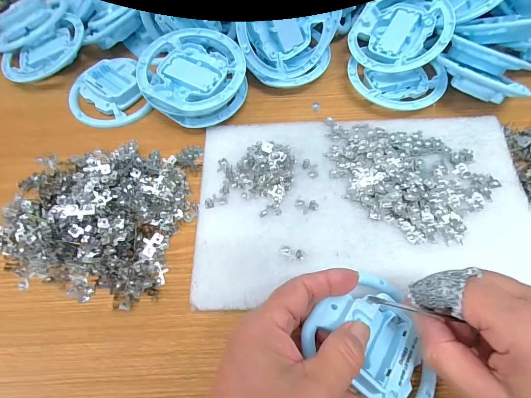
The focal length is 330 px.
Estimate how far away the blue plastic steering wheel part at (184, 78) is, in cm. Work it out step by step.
Edge pixels: (136, 72), (246, 72)
Real size: about 11.2 cm
Size in pixels = 246 - 136 = 110 px
Distance = focal length * real size / size in pixels = 330 * 11.2 / 110 = 33.6 cm
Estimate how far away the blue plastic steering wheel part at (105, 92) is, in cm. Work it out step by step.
Edge pixels: (68, 107), (152, 107)
Real size: about 9.3 cm
Size in pixels = 152 - 68 = 84 px
Distance = focal length * real size / size in pixels = 330 * 9.3 / 84 = 36.5 cm
